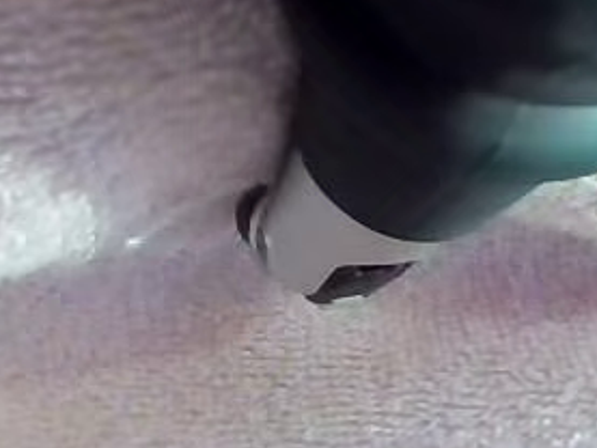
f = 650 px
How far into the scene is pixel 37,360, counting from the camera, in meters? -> Roughly 0.122 meters
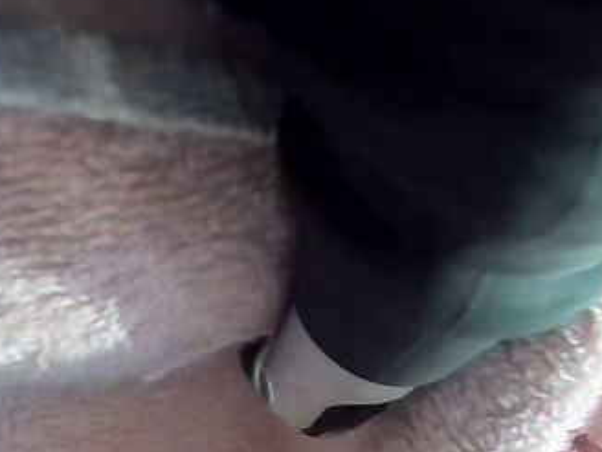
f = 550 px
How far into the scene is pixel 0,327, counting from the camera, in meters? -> Roughly 0.089 meters
